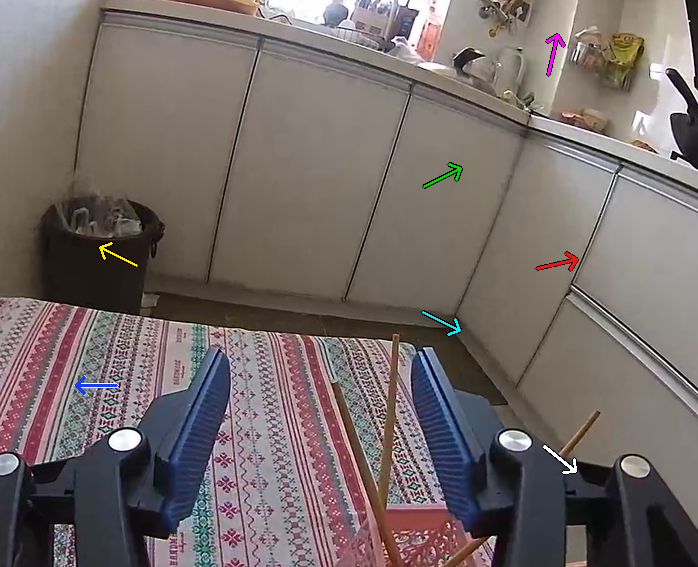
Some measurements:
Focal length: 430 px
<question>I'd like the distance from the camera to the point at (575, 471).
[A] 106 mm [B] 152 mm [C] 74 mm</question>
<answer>C</answer>
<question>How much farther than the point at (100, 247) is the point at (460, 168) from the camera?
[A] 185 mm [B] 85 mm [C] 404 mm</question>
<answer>C</answer>
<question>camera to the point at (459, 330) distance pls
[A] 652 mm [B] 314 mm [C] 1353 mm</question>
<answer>C</answer>
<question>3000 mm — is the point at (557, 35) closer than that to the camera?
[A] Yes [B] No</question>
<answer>A</answer>
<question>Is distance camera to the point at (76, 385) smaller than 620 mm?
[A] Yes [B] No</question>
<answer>A</answer>
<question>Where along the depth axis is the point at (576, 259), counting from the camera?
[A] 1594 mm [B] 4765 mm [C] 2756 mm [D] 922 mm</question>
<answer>D</answer>
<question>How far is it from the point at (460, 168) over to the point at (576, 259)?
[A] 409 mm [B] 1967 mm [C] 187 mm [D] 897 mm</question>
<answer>A</answer>
